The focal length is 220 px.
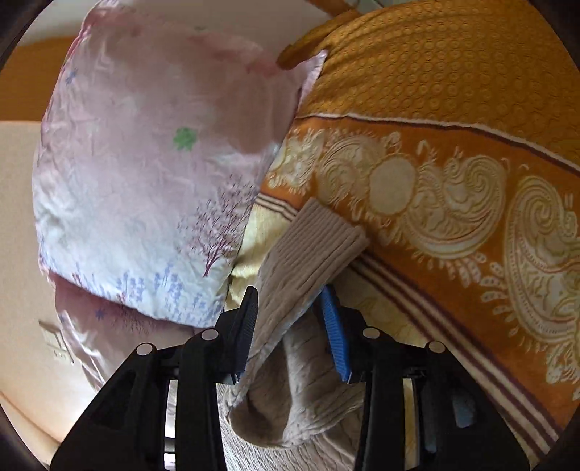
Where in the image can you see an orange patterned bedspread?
(452, 180)

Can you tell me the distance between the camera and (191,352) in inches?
2.54

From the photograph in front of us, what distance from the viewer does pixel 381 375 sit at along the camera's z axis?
0.176ft

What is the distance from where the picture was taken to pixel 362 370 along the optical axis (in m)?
0.063

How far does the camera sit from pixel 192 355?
0.063 m

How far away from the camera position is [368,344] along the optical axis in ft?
0.229

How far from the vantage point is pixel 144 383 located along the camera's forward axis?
4.8 centimetres

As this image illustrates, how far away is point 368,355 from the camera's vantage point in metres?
0.067
